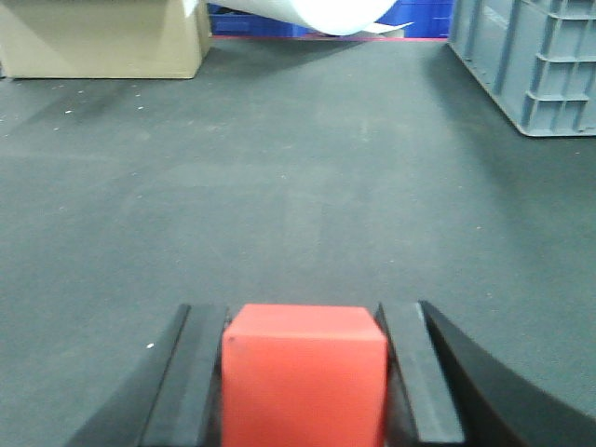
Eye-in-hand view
Relative to the camera, the dark grey mat at <307, 186> sits at a depth of 0.69 m.
Checking the spot at pixel <287, 16> against the magnetic block at <304, 382>, the one with less depth is the magnetic block at <304, 382>.
From the camera's viewpoint, the farther of the spot at pixel <258, 167> and the spot at pixel <490, 243> is the spot at pixel <258, 167>.
Checking the spot at pixel <203, 189> against the spot at pixel <24, 269>, the one with less depth is the spot at pixel <24, 269>.
In the depth comparison of the spot at pixel <470, 345> and the spot at pixel <503, 106>, the closer one is the spot at pixel <470, 345>.
The vector from the dark grey mat at <307, 186> to the magnetic block at <304, 382> has a length of 0.60 m.
